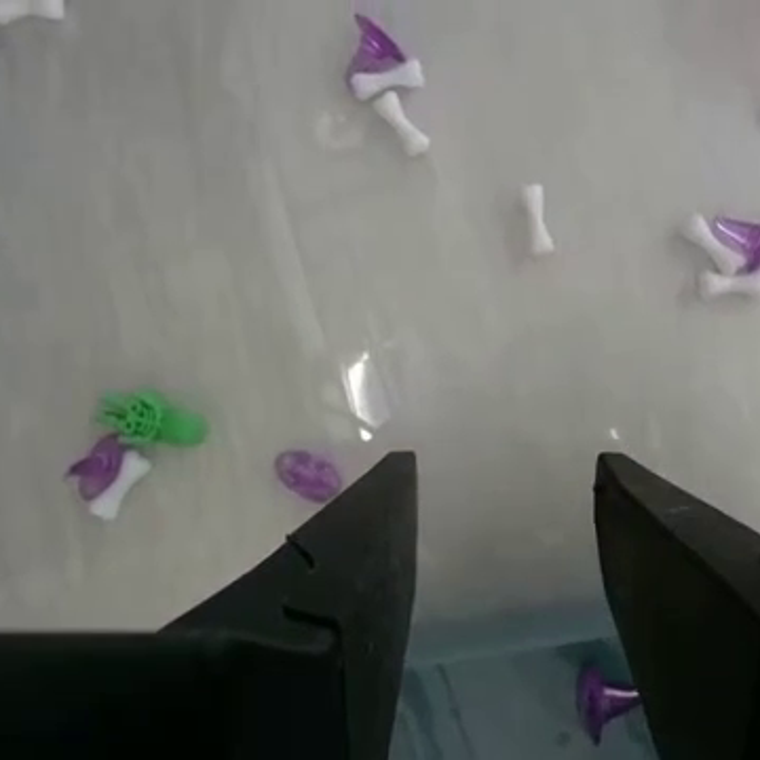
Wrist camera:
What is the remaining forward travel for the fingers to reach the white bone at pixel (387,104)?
approx. 164 mm
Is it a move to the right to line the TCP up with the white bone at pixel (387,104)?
no
